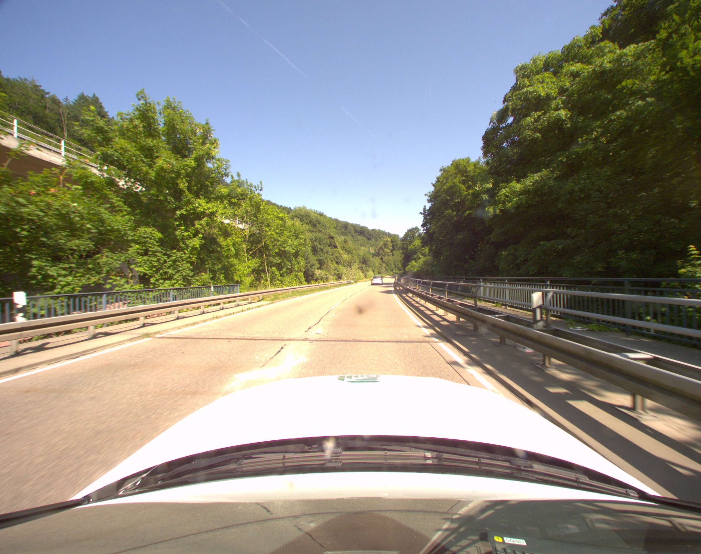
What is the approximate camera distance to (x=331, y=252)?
6028 centimetres

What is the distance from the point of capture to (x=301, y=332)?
7.26 m

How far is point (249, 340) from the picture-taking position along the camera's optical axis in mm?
6242

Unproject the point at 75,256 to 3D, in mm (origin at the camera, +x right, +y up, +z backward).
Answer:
(-10246, 692, -9601)

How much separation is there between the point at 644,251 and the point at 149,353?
16133mm

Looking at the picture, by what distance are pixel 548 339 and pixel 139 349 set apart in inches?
292

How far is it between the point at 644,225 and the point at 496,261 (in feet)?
34.4

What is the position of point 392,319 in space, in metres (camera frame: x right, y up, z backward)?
(1.32, -1.53, -9.28)

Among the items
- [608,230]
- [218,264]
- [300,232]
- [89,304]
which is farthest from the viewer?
[300,232]

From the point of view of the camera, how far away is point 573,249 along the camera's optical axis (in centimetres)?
1439

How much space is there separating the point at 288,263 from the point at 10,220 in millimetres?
18886

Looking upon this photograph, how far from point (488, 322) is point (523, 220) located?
706 inches

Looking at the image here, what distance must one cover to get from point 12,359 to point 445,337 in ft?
27.4

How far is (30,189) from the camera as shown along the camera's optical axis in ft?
20.6

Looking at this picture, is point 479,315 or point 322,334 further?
point 322,334

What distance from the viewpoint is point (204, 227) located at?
12470 mm

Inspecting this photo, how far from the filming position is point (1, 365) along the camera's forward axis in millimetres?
4303

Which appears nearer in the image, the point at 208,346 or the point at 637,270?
the point at 208,346

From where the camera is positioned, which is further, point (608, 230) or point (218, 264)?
point (218, 264)

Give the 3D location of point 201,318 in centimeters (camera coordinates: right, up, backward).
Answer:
(-529, -145, -899)

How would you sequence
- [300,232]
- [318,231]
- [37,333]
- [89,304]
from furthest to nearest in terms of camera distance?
[318,231]
[300,232]
[89,304]
[37,333]

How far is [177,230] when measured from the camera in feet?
40.7

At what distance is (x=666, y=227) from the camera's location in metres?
9.83
